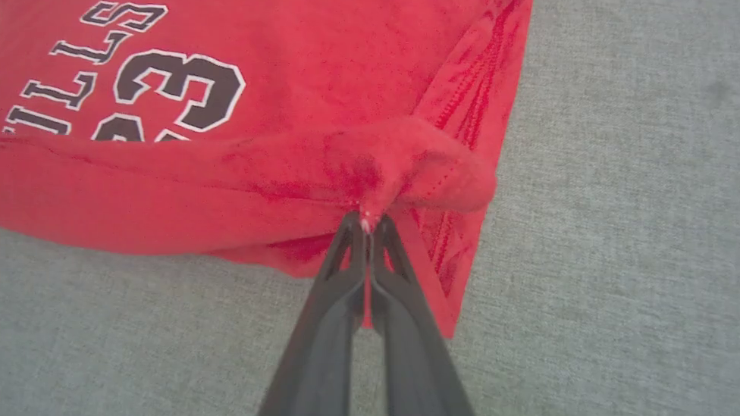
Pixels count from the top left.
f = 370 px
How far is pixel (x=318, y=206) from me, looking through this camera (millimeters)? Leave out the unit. 127
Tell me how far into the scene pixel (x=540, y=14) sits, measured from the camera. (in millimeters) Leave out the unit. 189
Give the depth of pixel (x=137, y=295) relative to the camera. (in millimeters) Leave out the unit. 172
